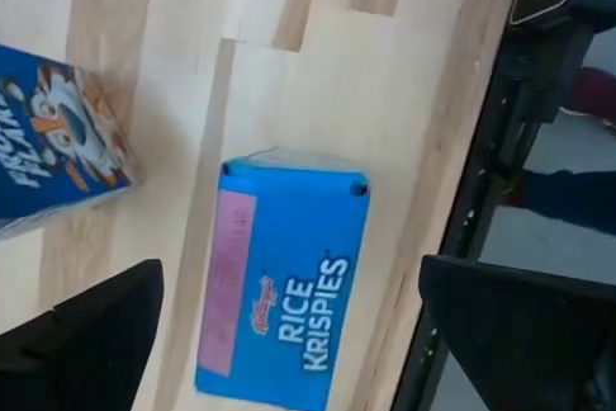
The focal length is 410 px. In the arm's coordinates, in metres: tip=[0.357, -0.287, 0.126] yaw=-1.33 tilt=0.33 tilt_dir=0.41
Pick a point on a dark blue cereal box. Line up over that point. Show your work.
Dark blue cereal box: at (292, 194)
Spot straight below the gripper: (289, 276)
Offset right in the picture ~ 0.000 m
Offset up in the picture ~ 0.023 m
Picture right, in the arm's axes = (cos(yaw), sin(yaw)) = (cos(-1.33), sin(-1.33)) = (0.238, -0.971)
Picture up, in the arm's axes = (-sin(yaw), cos(yaw)) = (0.971, 0.238)
Move = offset right * picture right + offset up * picture up = 0.000 * (0.238, -0.971) + 0.023 * (0.971, 0.238) = (0.022, 0.005) m
Goal = tip + move = (0.357, -0.287) + (0.022, 0.005) = (0.379, -0.282) m
Length of the move = sqrt(0.022**2 + 0.005**2) = 0.023 m
Already lined up (within 0.02 m)? 0.023 >= 0.02, so no
